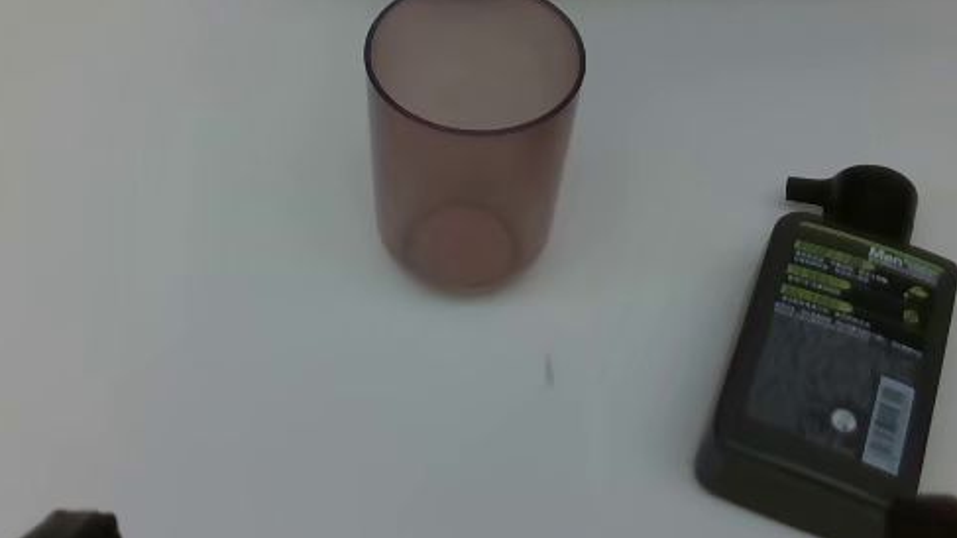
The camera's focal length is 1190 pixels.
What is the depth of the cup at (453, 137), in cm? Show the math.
Actual size ≈ 6.3 cm
Edges: (372, 137), (568, 137)
Size in pixels = 568 - 372 = 196 px
Depth = focal length · actual size / size in pixels = 1190 · 6.3 / 196 = 38.2 cm
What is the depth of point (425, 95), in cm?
41.3
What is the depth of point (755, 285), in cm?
41.2
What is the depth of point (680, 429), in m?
0.411
